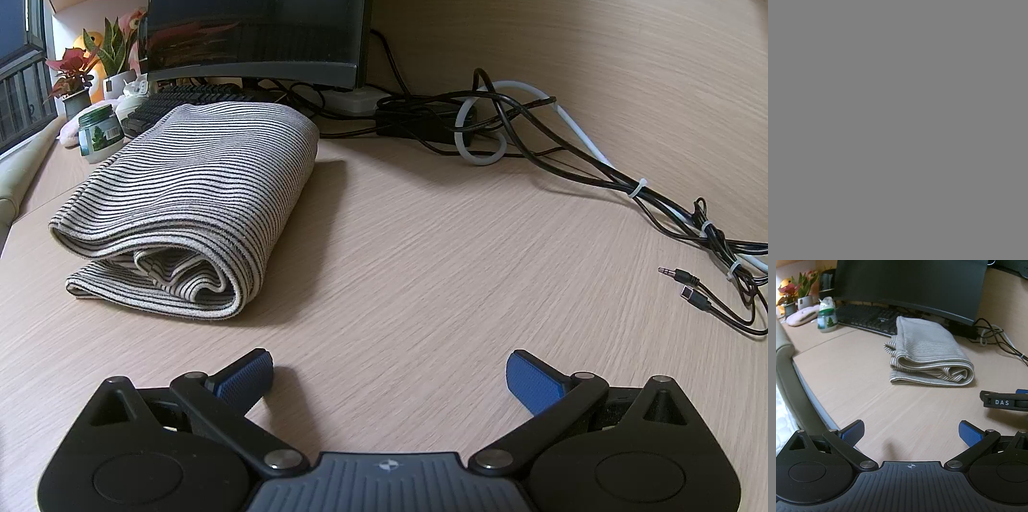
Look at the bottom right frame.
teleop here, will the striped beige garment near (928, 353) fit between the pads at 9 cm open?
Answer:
No
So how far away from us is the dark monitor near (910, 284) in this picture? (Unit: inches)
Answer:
Approximately 14.3 in.
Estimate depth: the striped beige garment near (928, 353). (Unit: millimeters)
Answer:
Close to 264 mm.
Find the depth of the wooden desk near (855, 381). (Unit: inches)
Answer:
I'd estimate 10.6 in.
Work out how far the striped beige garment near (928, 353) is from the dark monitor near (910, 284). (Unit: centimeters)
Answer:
Straight line: 26.5 cm.
